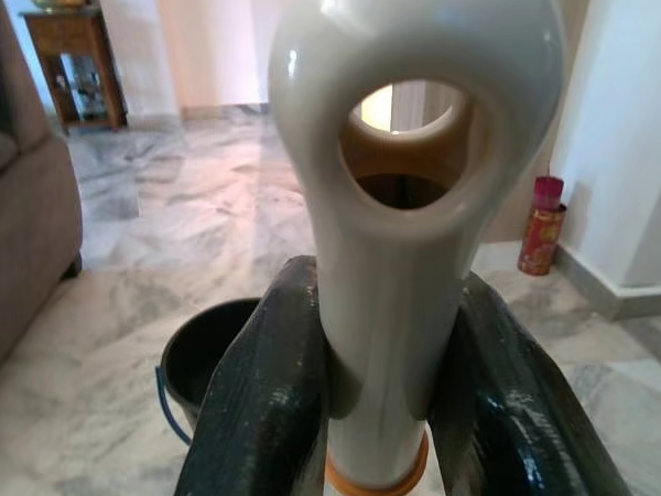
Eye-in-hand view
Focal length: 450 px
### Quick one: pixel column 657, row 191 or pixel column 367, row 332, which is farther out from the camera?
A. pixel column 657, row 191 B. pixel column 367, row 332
A.

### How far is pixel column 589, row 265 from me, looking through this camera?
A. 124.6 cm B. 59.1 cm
A.

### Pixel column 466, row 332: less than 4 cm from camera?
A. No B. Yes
A.

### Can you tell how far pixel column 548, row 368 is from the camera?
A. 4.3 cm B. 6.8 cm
B.

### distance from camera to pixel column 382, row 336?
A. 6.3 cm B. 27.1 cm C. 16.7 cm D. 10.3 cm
A.

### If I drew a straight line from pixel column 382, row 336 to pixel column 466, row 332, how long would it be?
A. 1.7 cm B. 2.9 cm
A.

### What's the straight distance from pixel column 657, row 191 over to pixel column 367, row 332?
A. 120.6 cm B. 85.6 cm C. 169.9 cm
A.

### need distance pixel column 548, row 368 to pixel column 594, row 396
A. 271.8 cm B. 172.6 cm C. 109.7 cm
C.

